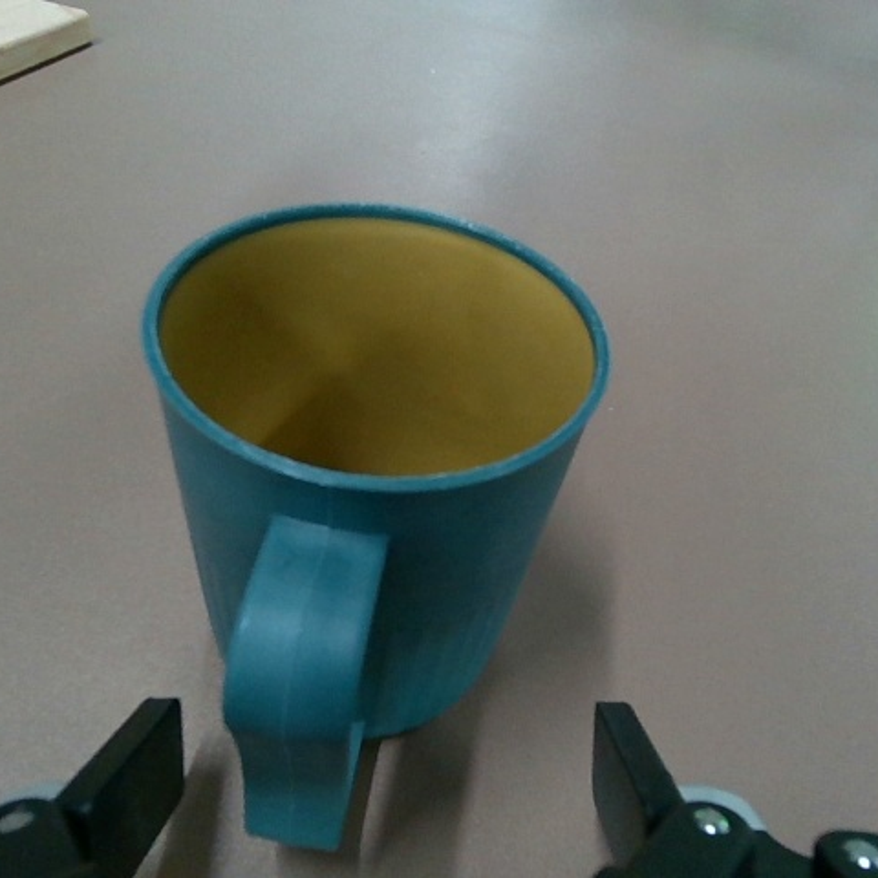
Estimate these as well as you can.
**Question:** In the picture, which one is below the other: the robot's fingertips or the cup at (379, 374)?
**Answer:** the robot's fingertips

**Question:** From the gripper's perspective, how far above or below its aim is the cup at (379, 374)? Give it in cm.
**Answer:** up: 7.9

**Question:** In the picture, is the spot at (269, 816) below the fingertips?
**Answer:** yes

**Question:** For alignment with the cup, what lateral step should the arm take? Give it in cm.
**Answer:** left: 0.3

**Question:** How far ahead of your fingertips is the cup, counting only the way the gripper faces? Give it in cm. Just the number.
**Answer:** 1.3

